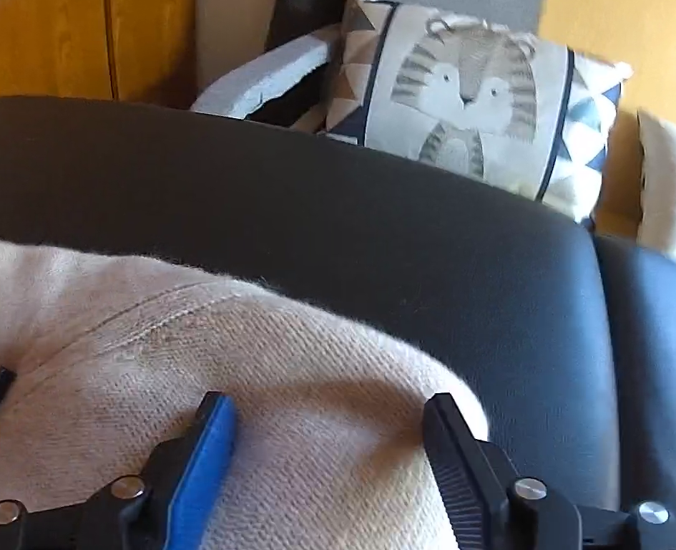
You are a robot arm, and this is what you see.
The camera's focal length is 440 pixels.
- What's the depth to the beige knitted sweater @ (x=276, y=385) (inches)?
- approximately 4.8 inches
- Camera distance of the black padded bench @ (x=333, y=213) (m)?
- approximately 0.308 metres
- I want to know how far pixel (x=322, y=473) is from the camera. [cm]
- approximately 10.4 centimetres
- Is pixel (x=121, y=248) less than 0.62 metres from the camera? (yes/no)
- yes
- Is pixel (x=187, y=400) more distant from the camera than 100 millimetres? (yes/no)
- yes
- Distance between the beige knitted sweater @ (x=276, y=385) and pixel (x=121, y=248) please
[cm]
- approximately 19.0 centimetres
